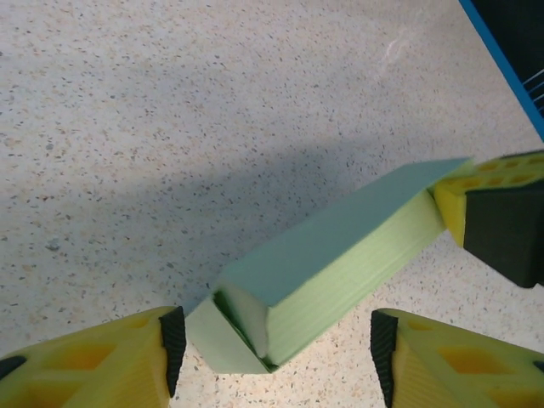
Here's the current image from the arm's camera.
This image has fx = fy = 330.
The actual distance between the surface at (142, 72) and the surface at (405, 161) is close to 280 mm.
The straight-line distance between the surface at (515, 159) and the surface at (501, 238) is 48 mm.
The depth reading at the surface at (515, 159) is 178 mm.
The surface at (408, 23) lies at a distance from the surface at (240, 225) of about 436 mm.
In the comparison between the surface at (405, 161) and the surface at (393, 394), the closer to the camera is the surface at (393, 394).
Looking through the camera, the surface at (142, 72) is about 281 mm away.
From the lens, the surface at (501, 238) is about 161 mm away.
